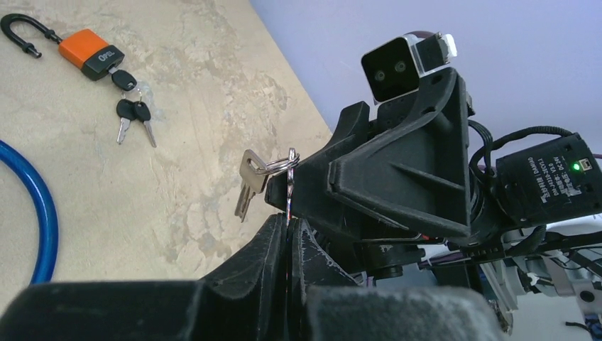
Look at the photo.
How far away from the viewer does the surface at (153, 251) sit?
12.3 in from the camera.
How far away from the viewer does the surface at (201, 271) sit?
13.5 in from the camera.
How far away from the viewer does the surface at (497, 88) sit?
21.7 in from the camera.
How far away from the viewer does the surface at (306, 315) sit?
1.3 in from the camera.
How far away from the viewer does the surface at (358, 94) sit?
26.1 in from the camera.
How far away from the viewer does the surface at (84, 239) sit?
10.7 in from the camera.
